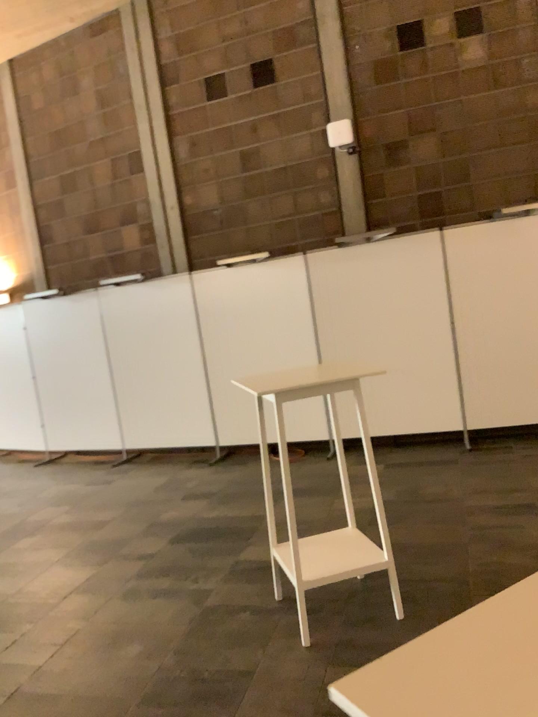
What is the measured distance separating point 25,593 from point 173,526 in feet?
3.55

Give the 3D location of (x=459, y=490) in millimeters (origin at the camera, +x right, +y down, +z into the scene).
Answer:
(1360, 989, 4270)

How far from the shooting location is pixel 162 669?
8.71ft

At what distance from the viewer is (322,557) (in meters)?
2.89

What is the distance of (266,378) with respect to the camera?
9.72ft

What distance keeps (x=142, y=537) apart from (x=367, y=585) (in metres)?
1.76

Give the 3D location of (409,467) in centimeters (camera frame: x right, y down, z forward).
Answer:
(113, 94, 482)

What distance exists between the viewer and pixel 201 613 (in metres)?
3.07

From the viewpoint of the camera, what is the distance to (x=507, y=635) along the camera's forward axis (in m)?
0.62

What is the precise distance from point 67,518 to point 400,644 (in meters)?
3.16

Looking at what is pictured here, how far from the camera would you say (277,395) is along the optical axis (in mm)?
2861

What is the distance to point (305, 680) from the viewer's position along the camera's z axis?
2.44 m

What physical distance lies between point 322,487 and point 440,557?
1362mm

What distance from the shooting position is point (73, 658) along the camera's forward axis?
9.35ft

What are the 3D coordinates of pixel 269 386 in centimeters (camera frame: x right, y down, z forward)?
(1, 17, 291)

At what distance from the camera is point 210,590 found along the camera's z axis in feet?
10.8
